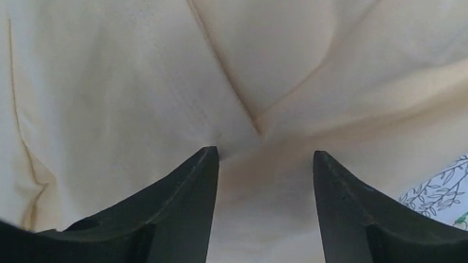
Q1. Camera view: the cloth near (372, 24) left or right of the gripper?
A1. Right.

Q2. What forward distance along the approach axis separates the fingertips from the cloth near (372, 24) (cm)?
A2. About 1.6 cm.

